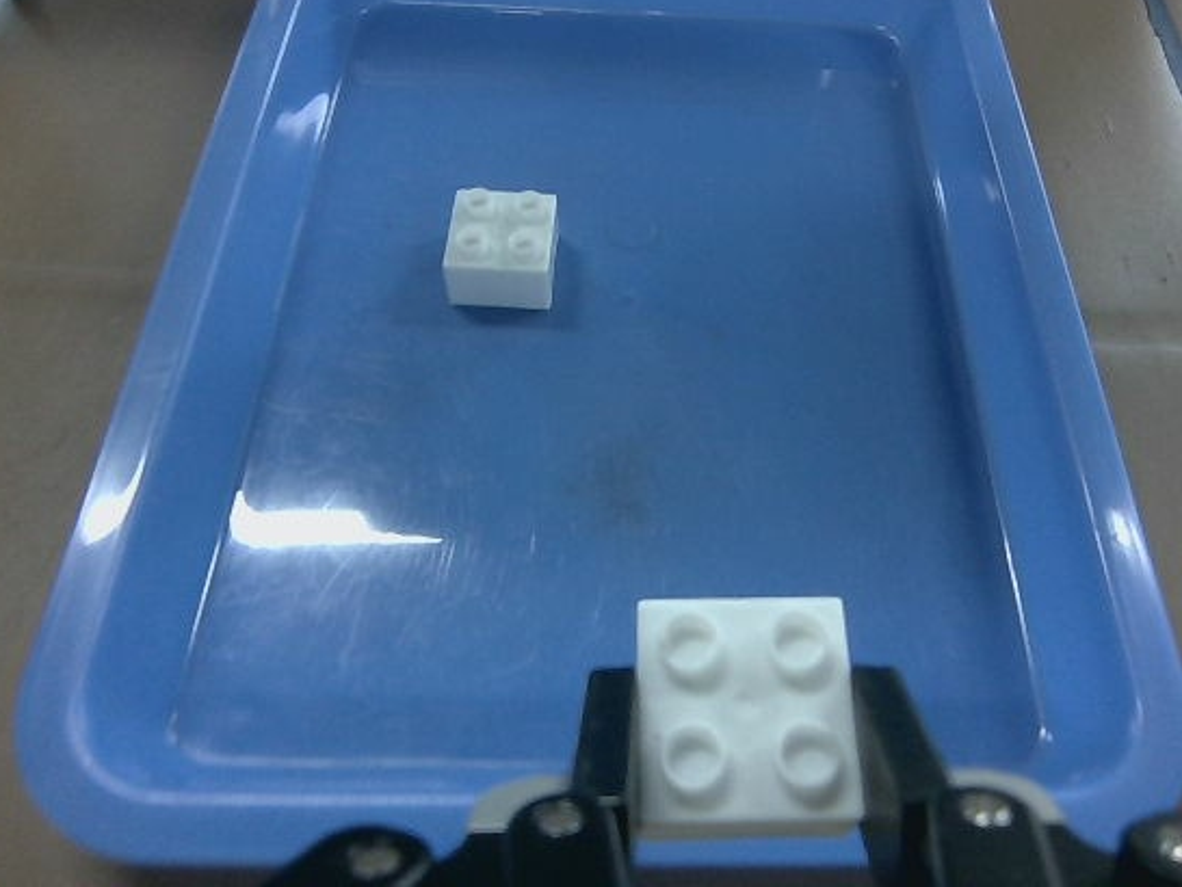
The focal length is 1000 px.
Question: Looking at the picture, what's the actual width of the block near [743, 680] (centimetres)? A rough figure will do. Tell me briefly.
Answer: A gripper closing on the block near [743, 680] needs an opening of about 3 centimetres.

